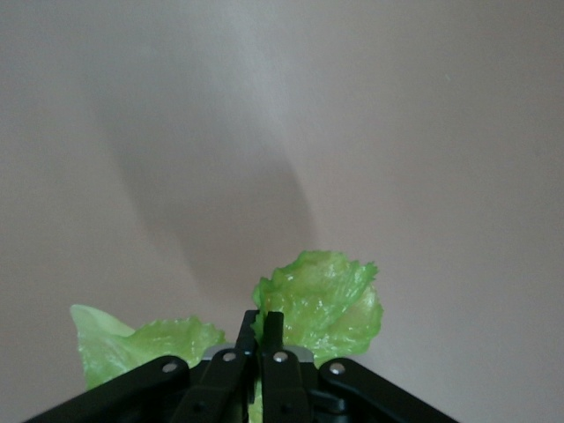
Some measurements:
1. Camera-to-lettuce near (322, 300) range?
a) 279mm
b) 624mm
c) 186mm
d) 417mm
c)
2. In three-dimensional space, how far apart are the point at (454, 103) and the lettuce near (322, 300)?
a) 240mm
b) 444mm
a)
3. How far is it from the point at (285, 391) over to the point at (87, 39)?
a) 203mm
b) 357mm
b)
4. So how far away from us is the point at (103, 408) in this picture?
a) 93mm
b) 64mm
c) 135mm
d) 44mm
a)
